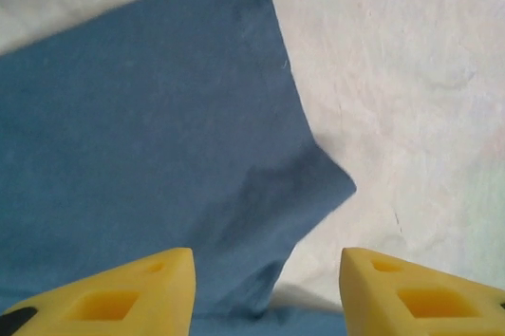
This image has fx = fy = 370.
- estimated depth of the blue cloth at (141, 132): 7.0 inches
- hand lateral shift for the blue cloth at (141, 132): left 2.3 inches
